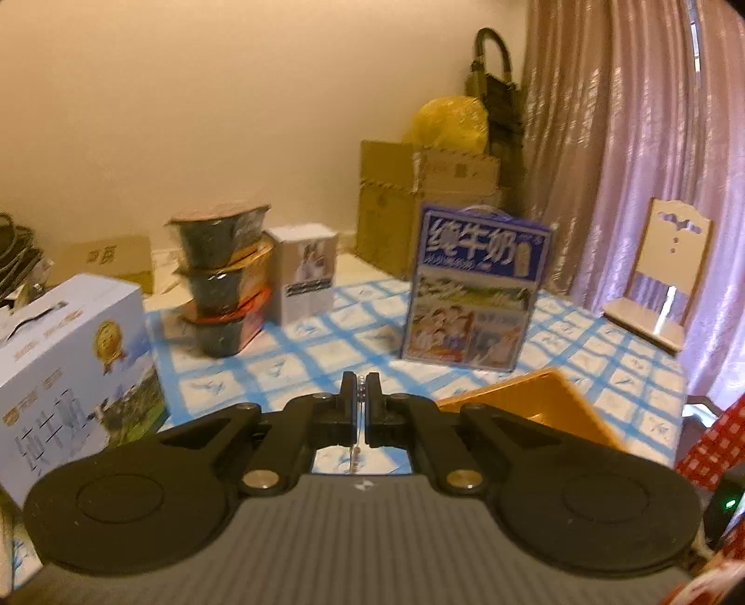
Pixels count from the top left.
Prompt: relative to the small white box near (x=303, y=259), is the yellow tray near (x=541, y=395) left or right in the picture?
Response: right

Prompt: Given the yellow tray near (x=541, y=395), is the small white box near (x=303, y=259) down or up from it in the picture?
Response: up

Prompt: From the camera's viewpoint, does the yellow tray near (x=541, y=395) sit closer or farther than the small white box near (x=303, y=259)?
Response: closer

